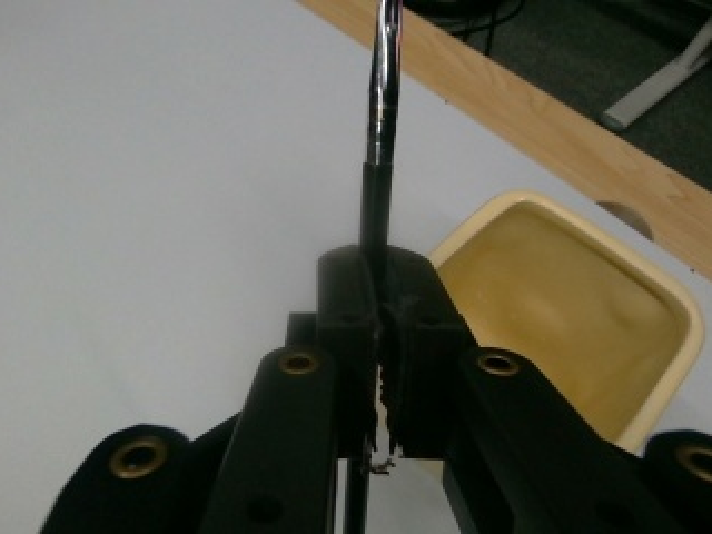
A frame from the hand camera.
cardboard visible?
no
How far away from the viewer does point [490, 116] sit in centimetres? Tell me briefly.
Point [490, 116] lies at roughly 40.6cm from the camera.
Is there a thin rod in this image?
yes
